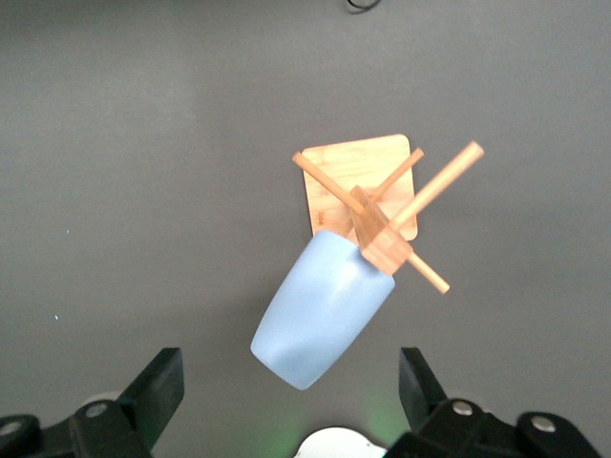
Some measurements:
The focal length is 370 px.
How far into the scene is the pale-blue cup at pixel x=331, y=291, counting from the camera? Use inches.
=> Looks like 10.1 in.
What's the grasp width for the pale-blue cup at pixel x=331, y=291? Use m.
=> Close to 0.069 m.
